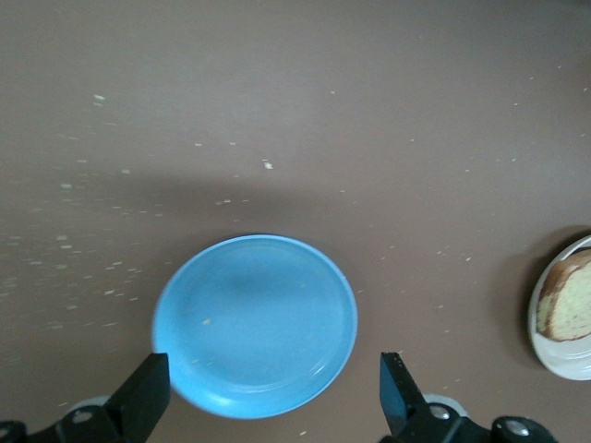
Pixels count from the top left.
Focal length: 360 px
The blue plate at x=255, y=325: nearer than 3.4 inches to the end effector's fingertips?
No.
Checking alignment with the slice: does the arm go left or right?
Right.
Along the approach vector, what's the offset from the TCP to the slice?
Around 8.9 inches.
